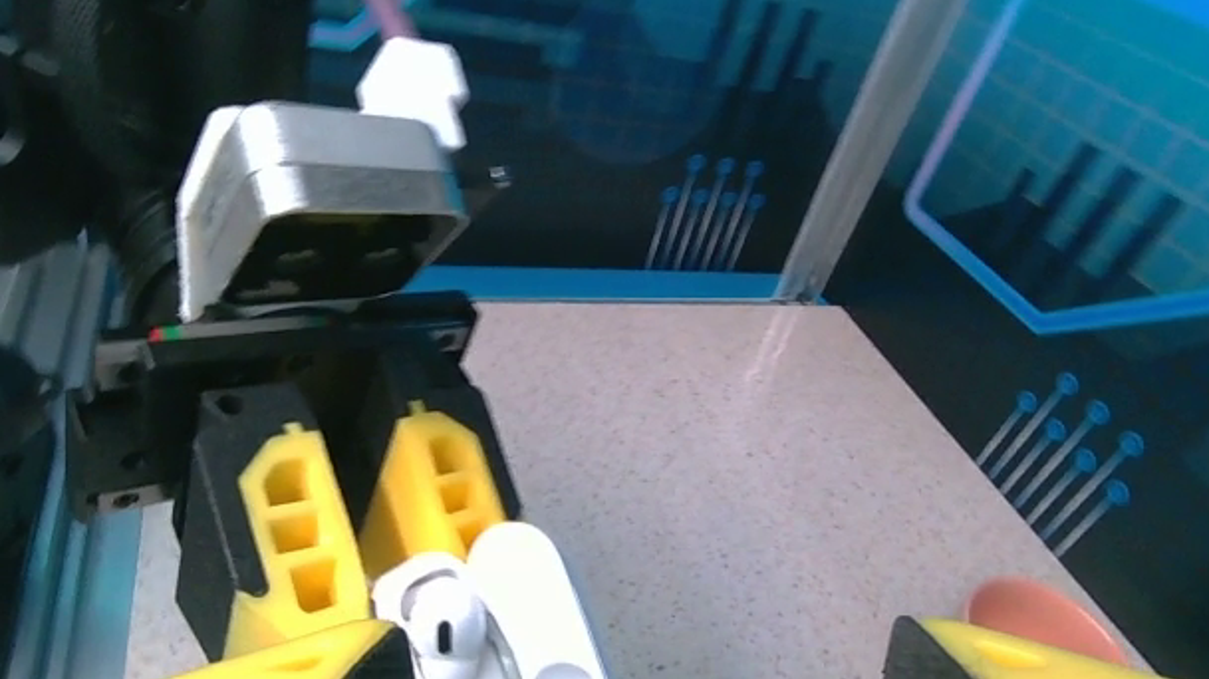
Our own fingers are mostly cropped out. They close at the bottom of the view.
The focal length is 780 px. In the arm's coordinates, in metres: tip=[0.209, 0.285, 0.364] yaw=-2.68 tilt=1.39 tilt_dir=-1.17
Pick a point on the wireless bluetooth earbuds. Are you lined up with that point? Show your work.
Wireless bluetooth earbuds: at (447, 624)
Going straight down, the gripper lands: below the picture
Gap right in the picture ≈ -0.025 m
Gap up in the picture ≈ 0.040 m
Picture right, in the arm's axes = (cos(yaw), sin(yaw)) = (cos(-2.68), sin(-2.68)) = (-0.895, -0.445)
Picture up, in the arm's axes = (-sin(yaw), cos(yaw)) = (0.445, -0.895)
Move = gap right × picture right + gap up × picture up = -0.025 × (-0.895, -0.445) + 0.040 × (0.445, -0.895) = (0.040, -0.025) m
Target = tip + move = (0.209, 0.285) + (0.040, -0.025) = (0.249, 0.260) m
Length of the move = √(0.040² + (-0.025)²) = 0.047 m
Lined up (within 0.02 m)? 0.047 ≥ 0.02, so no
